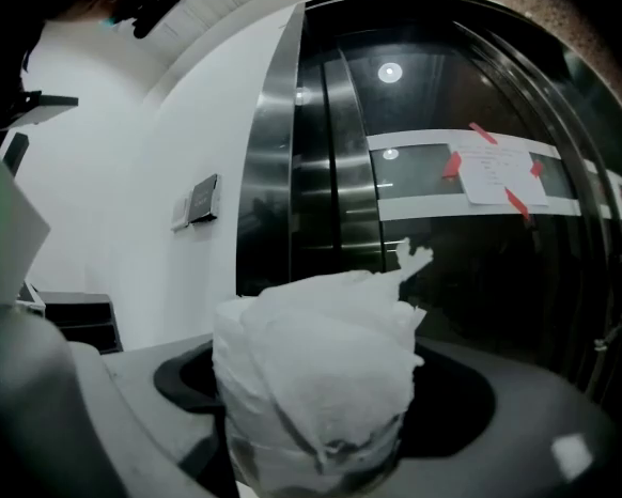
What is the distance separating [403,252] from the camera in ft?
1.04

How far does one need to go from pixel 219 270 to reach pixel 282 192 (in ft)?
0.60

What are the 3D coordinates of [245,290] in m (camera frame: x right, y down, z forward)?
(-0.075, 0.047, 0.174)

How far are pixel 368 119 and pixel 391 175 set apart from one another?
0.675ft

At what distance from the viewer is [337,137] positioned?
1.312 feet

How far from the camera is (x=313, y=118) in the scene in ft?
1.44

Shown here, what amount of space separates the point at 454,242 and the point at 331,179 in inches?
12.68

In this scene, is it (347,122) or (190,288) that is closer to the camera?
(190,288)

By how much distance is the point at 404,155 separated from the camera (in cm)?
33.9

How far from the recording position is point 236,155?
0.29 metres

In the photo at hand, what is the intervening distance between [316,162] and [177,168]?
1.390 ft

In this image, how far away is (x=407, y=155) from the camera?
0.34 metres

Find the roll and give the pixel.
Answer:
(314, 378)

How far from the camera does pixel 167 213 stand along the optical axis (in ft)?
1.22

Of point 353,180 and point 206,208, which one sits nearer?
point 206,208

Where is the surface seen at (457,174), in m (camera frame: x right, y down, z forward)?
(0.348, -0.182, 0.285)

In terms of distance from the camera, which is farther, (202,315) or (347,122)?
(347,122)

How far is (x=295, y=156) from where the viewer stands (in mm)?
186
